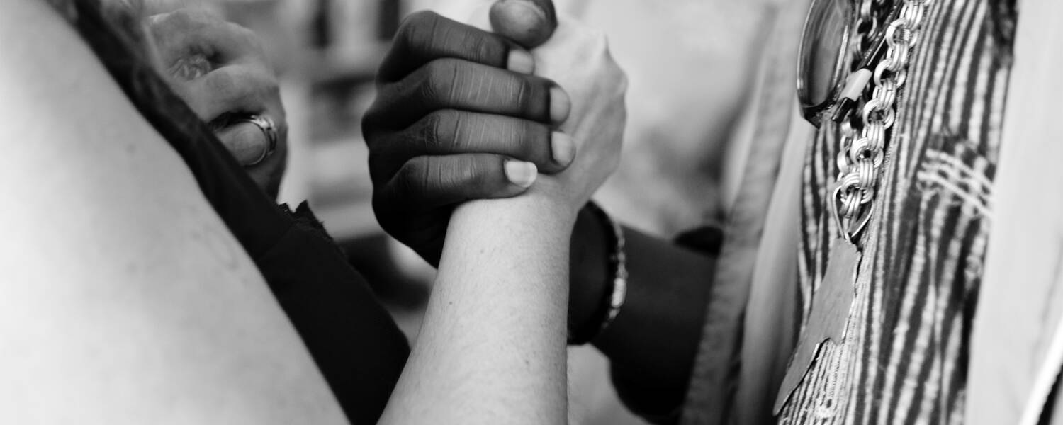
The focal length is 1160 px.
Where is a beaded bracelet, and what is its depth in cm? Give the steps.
Pixel: (614, 282)
Edges: (595, 337), (616, 223)
Size in pixels = √((616 - 595)² + (337 - 223)²) = 116 px
Actual size ≈ 5.8 cm
Depth = focal length · actual size / size in pixels = 1160 · 5.8 / 116 = 58.0 cm
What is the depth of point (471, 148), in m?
0.47
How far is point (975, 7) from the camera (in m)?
0.42
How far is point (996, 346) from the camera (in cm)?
37.1
